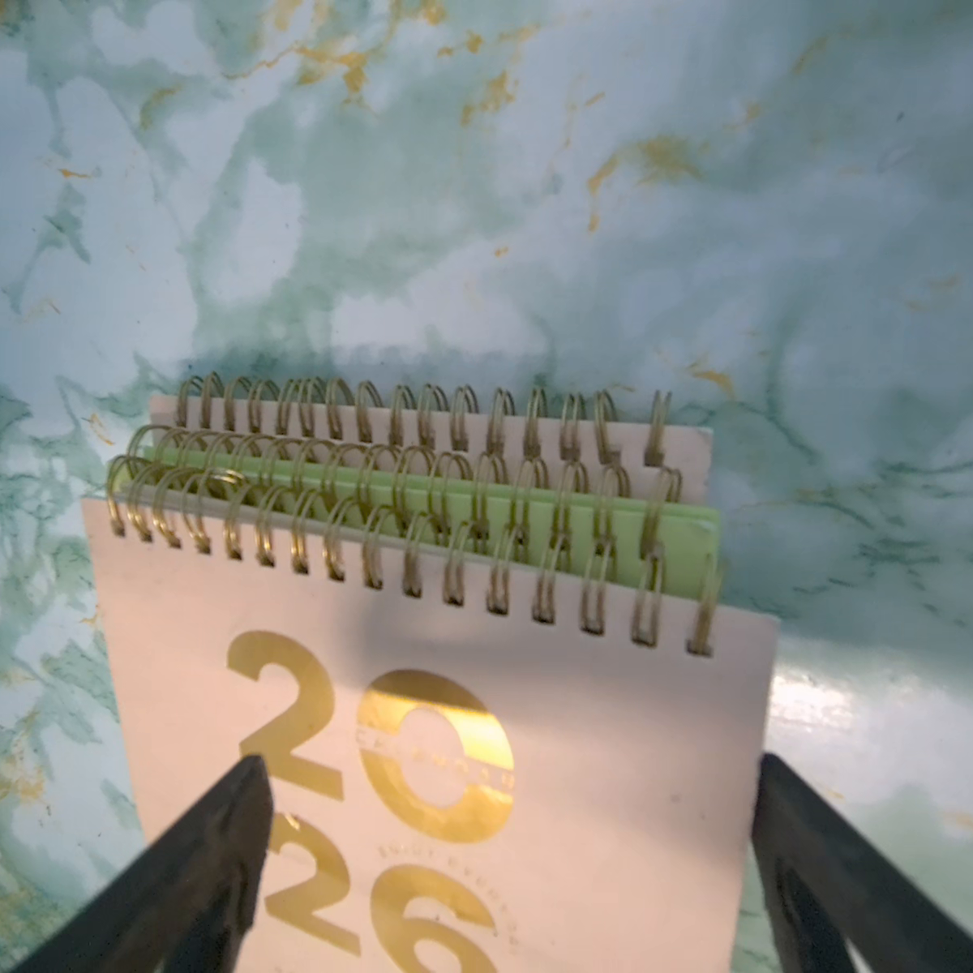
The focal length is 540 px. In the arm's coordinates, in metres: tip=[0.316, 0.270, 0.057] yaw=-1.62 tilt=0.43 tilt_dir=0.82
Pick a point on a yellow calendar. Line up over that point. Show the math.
Yellow calendar: at (526, 506)
Spot straight below the gripper: (508, 760)
Offset right in the picture ≈ -0.001 m
Offset up in the picture ≈ 0.042 m
Picture right, in the arm's axes = (cos(yaw), sin(yaw)) = (cos(-1.62), sin(-1.62)) = (-0.049, -0.999)
Picture up, in the arm's axes = (-sin(yaw), cos(yaw)) = (0.999, -0.049)
Move = offset right × picture right + offset up × picture up = -0.001 × (-0.049, -0.999) + 0.042 × (0.999, -0.049) = (0.042, -0.001) m
New position = tip + move = (0.316, 0.270) + (0.042, -0.001) = (0.358, 0.269) m
Distance to move = √(0.042² + (-0.001)²) = 0.042 m
Lined up to begin with (within 0.02 m)? 0.042 ≥ 0.02, so no
